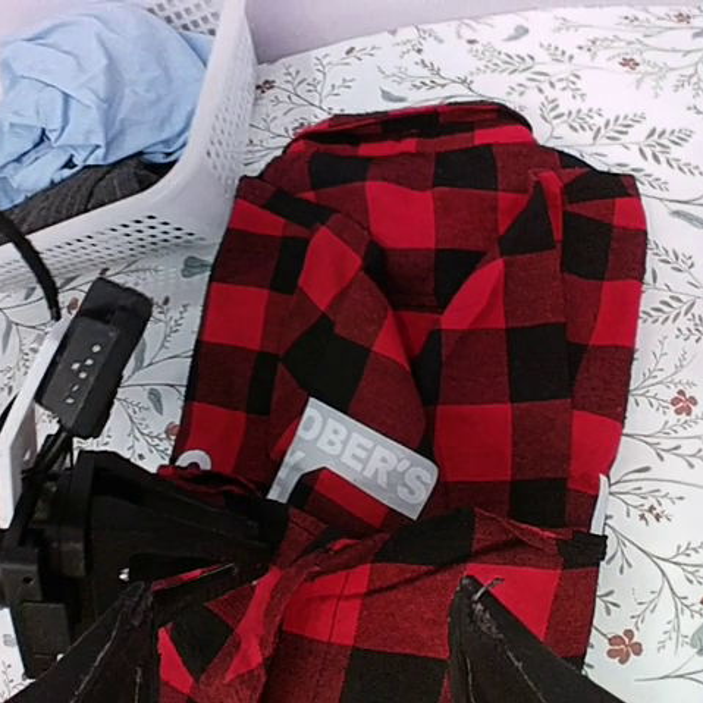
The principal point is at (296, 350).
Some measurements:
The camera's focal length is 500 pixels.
1. Estimate where the grey label is relative to the camera in 3D, returning x, y, z in centimeters with axes x right, y up, z backward.
(1.7, -4.4, -23.9)
2. Find the displacement vector from the gripper fingertips to the flannel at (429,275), in centimeters, with components along the camera axes, x right, y up, z backward.
(7.1, 9.3, -17.3)
